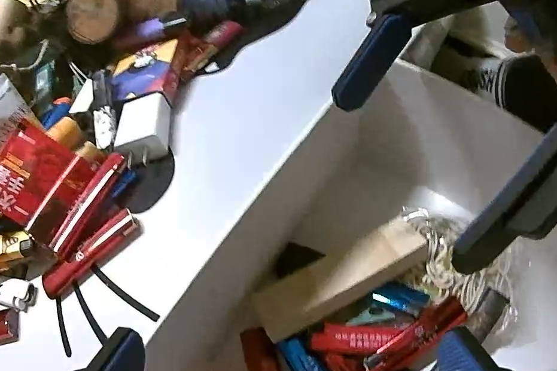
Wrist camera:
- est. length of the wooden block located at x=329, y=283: 4.8 inches
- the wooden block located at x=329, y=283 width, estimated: 1.4 inches
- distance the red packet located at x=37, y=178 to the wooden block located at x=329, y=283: 8.4 inches
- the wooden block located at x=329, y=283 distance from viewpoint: 9.4 inches
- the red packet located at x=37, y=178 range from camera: 8.2 inches
